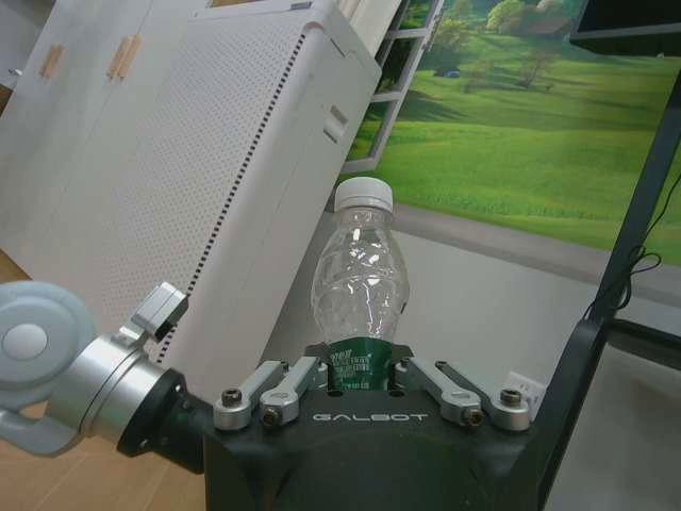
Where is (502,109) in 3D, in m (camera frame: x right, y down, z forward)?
(0.480, -0.431, 1.187)

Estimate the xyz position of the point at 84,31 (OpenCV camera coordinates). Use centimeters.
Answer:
(-110.1, -100.2, 181.1)

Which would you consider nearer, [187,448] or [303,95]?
[187,448]

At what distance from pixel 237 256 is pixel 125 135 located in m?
0.723

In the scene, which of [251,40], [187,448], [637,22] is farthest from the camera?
[251,40]

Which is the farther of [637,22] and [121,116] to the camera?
[121,116]

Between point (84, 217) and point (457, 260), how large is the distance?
1.161m

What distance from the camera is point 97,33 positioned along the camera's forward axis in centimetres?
172.9

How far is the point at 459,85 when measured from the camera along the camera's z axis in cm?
129.1

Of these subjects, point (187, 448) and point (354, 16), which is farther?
point (354, 16)

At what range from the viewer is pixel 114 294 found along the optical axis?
1.037 m

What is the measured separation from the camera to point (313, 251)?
55.64 inches

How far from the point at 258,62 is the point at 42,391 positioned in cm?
89.2

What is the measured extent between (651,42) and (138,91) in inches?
55.10

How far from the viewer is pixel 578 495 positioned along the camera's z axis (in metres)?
0.854

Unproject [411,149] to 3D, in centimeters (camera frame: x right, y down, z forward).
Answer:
(24.1, -34.9, 132.2)

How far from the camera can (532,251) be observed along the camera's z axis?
3.398 feet

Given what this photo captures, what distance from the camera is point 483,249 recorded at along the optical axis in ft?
3.626

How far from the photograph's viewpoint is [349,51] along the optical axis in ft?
3.351

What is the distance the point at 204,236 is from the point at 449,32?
3.515 ft

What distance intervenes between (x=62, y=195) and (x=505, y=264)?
149.0 centimetres

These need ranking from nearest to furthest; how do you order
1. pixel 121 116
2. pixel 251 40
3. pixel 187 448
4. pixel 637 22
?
pixel 187 448 < pixel 637 22 < pixel 251 40 < pixel 121 116

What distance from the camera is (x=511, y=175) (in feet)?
3.676
